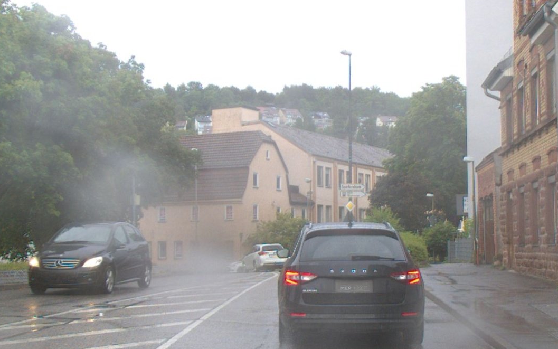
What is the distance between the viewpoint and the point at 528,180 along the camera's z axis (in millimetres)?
22834

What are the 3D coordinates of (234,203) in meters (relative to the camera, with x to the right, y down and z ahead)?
(-3.82, 2.40, 73.58)

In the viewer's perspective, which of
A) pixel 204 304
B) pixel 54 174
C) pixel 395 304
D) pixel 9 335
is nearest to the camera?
pixel 395 304

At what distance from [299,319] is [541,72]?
1435cm

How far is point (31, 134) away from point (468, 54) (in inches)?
983

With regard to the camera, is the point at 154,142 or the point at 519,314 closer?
the point at 519,314

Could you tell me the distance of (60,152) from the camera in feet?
85.8

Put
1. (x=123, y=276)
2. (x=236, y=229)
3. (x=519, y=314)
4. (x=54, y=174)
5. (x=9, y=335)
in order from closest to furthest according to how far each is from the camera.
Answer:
(x=9, y=335)
(x=519, y=314)
(x=123, y=276)
(x=54, y=174)
(x=236, y=229)

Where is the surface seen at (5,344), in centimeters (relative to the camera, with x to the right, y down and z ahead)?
(-338, 200, 1056)

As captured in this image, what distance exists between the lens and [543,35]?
804 inches

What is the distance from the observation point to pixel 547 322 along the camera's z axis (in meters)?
11.5

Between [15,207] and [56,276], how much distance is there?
16.4 metres

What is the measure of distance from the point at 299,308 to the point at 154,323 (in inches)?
159

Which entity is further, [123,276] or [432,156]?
[432,156]

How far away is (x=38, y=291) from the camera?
20.0 meters

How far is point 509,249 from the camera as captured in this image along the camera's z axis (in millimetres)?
26223

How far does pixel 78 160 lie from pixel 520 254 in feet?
48.7

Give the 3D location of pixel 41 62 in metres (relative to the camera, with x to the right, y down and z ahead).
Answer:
(-7.05, -3.17, 25.78)

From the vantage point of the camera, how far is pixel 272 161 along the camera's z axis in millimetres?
77282

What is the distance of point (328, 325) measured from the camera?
922 cm

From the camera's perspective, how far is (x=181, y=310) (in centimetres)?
1446

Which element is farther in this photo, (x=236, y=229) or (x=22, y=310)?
(x=236, y=229)

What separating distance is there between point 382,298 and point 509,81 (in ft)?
59.6
